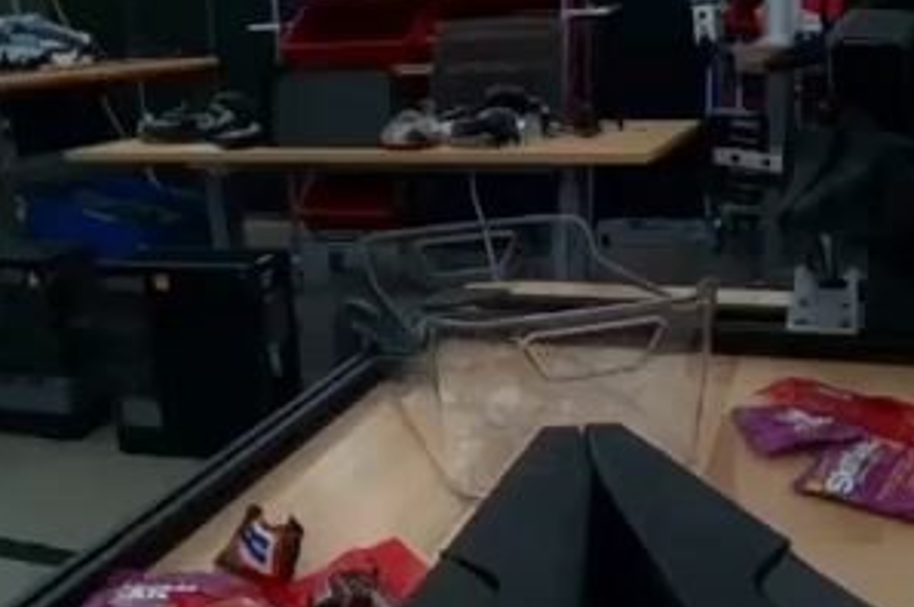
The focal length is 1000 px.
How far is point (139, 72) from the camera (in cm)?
358.7
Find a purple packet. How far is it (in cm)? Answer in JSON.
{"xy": [786, 430], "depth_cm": 59.6}
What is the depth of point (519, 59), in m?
3.112
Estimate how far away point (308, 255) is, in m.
3.895
